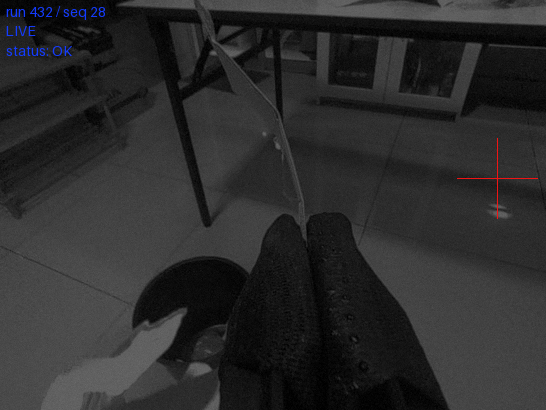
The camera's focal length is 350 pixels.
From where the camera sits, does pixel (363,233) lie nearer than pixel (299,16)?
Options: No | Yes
No
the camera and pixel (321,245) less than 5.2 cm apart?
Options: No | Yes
No
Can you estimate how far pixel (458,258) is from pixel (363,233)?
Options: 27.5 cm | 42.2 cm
27.5 cm
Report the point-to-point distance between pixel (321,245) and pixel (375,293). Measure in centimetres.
1.7 cm
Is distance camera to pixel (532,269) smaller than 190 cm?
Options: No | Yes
Yes
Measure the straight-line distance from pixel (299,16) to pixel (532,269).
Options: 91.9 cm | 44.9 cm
91.9 cm
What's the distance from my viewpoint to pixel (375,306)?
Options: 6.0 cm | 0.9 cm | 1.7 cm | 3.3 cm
6.0 cm
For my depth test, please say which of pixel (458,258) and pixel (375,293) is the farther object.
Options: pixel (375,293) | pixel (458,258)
pixel (458,258)
